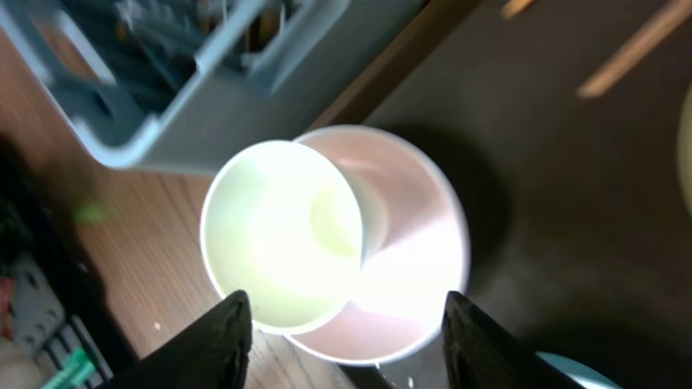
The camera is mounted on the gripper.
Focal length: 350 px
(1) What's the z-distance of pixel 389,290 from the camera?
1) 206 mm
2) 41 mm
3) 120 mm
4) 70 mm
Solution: 1
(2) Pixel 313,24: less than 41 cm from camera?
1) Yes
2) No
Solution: 1
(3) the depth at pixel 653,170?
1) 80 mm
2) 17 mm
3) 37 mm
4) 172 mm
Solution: 4
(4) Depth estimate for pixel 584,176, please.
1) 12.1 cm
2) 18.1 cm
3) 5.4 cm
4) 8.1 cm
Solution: 2
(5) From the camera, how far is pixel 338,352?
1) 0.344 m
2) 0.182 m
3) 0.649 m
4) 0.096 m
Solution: 2
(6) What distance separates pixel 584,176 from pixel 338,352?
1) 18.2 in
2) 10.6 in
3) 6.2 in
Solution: 3
